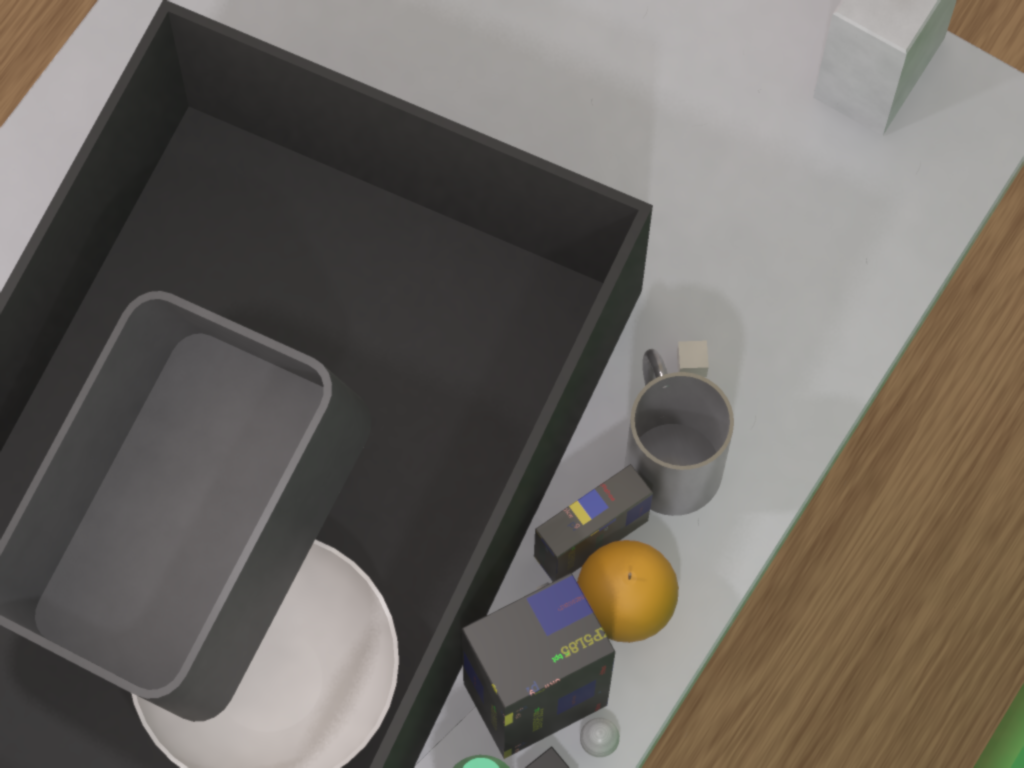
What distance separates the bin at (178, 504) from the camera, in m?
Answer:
Depth: 2.24 metres.
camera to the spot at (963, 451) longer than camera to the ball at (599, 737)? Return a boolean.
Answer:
true
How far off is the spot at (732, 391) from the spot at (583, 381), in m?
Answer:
approx 0.15 metres
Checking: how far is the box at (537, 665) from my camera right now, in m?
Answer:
It's about 2.12 metres away.
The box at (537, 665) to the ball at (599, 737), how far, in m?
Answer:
Around 0.14 metres, point to point.
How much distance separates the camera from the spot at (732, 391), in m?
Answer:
Roughly 2.36 metres from the viewpoint.
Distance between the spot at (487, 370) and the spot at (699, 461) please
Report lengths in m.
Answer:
About 0.18 metres, straight-line.
